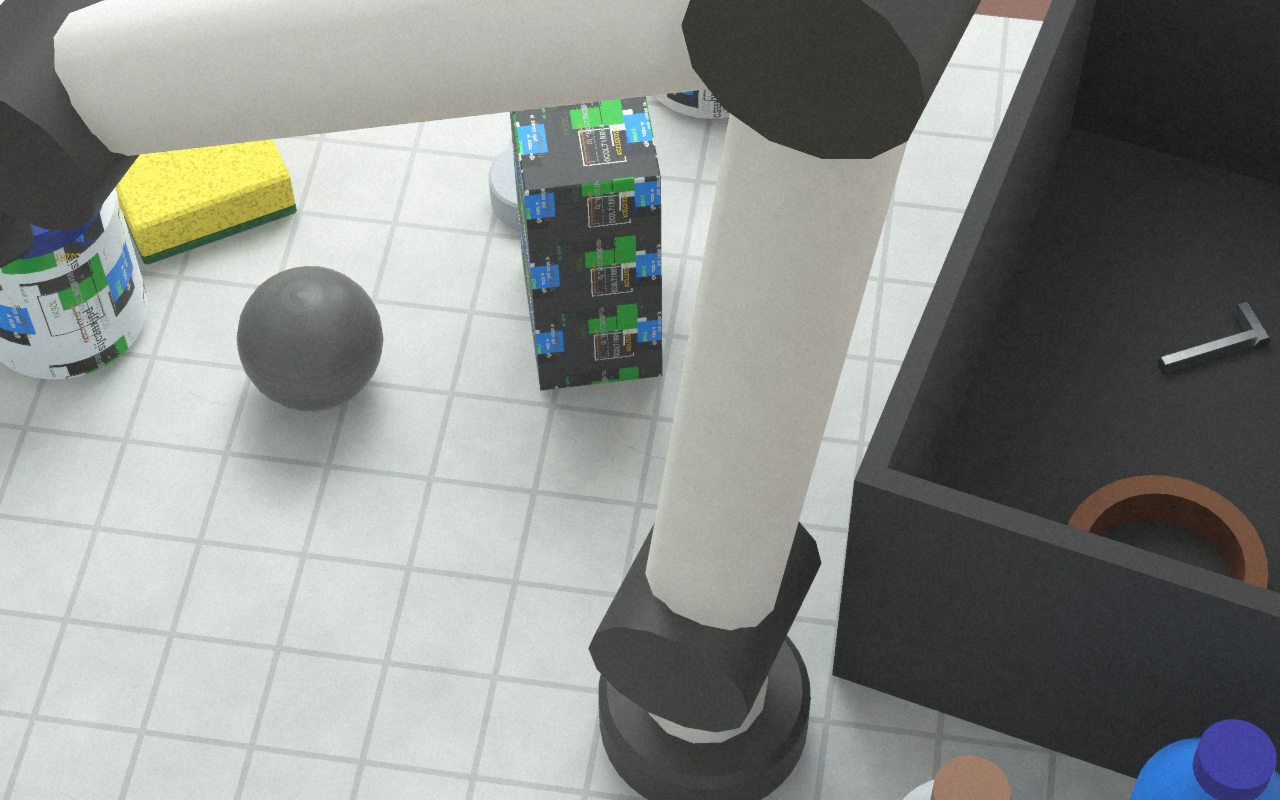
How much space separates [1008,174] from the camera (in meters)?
1.104

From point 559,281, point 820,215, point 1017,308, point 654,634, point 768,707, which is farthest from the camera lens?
point 1017,308

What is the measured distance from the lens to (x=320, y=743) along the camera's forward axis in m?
1.123

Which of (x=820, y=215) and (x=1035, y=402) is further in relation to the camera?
(x=1035, y=402)

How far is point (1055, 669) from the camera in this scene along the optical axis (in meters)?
1.058

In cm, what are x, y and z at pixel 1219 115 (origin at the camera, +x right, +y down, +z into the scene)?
(30.8, -15.1, 127.9)

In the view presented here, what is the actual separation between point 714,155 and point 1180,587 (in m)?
0.448

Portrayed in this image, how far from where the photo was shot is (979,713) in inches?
43.90

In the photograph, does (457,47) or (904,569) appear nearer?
(457,47)

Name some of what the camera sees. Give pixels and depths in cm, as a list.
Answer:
- ball (310, 338): 117.5 cm
- sponge (203, 196): 127.0 cm

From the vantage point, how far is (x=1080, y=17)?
47.21 inches

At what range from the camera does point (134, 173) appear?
1280mm

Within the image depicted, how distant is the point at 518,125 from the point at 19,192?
0.292 m

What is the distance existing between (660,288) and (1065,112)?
257 millimetres

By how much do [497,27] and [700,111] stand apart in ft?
1.937

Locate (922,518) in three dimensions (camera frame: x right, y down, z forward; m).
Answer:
(0.118, 0.049, 1.003)

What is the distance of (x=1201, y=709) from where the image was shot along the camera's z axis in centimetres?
103.8

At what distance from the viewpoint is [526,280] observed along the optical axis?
1246mm
